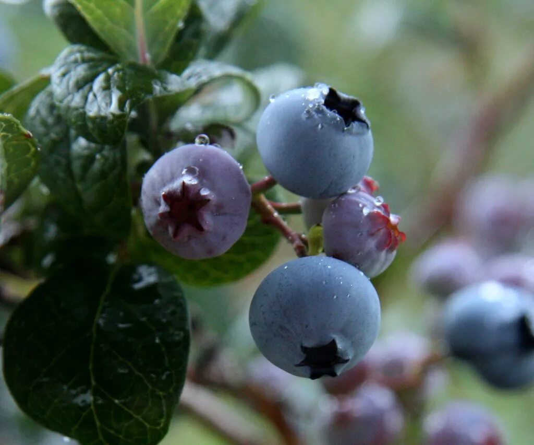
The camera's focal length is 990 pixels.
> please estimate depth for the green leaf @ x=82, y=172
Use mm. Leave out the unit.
126
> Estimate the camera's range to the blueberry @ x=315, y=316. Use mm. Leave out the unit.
108
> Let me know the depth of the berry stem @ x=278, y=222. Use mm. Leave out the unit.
122
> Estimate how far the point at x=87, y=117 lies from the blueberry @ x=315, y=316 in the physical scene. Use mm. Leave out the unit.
36
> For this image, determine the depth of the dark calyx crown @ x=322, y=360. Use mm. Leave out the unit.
108
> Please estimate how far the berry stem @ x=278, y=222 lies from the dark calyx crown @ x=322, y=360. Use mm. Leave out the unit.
21
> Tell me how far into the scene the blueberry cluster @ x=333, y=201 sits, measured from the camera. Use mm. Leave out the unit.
117
